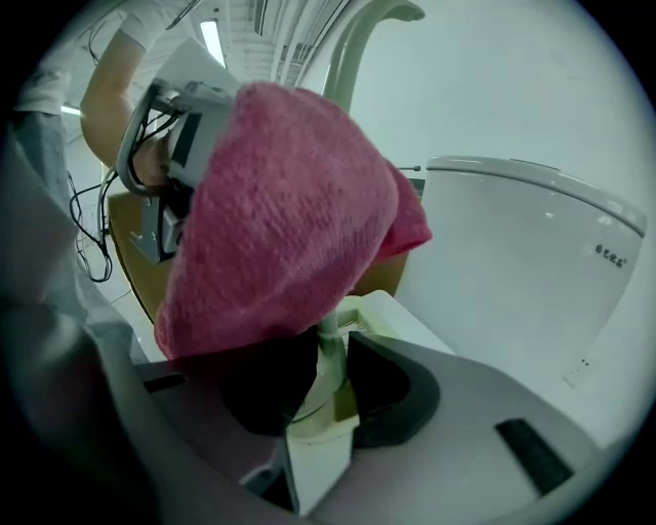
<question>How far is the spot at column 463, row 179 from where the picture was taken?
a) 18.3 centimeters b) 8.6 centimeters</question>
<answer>a)</answer>
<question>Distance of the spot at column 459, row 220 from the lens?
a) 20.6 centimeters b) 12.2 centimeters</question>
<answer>a)</answer>
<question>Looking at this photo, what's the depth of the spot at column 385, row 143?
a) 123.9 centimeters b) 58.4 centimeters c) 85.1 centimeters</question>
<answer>b)</answer>
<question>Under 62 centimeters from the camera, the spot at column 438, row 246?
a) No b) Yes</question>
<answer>b)</answer>
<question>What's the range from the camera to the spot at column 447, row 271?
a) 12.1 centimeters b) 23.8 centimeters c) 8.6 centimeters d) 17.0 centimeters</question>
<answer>b)</answer>
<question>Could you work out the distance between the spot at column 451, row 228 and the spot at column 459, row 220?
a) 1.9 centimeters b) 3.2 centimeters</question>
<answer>a)</answer>
